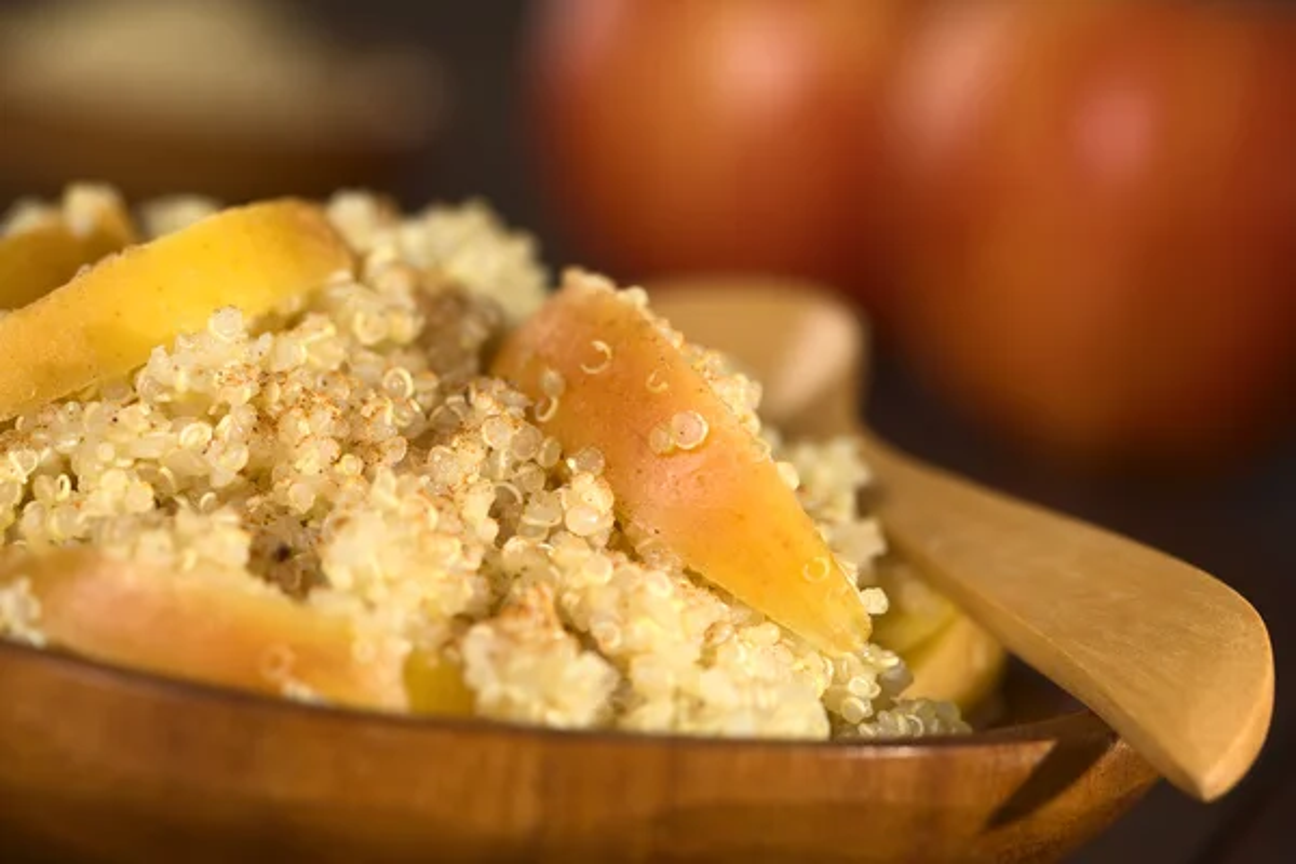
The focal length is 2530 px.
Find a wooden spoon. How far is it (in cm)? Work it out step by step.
Location: (1024, 556)
Edges: (662, 284), (1258, 750)
Size in the image = sqrt((1258 - 662)^2 + (750 - 284)^2) = 757 px
Physical size ≈ 9.7 cm
Distance from the camera = focal length * physical size / size in the image = 2530 * 9.7 / 757 = 32.4 cm
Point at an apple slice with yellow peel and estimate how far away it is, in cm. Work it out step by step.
Location: (679, 459)
Edges: (541, 312), (856, 649)
Size in the image = sqrt((856 - 541)^2 + (649 - 312)^2) = 461 px
Physical size ≈ 5.5 cm
Distance from the camera = focal length * physical size / size in the image = 2530 * 5.5 / 461 = 30.2 cm
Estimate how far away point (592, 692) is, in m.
0.27
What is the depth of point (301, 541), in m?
0.29
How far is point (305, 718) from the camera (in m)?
0.26
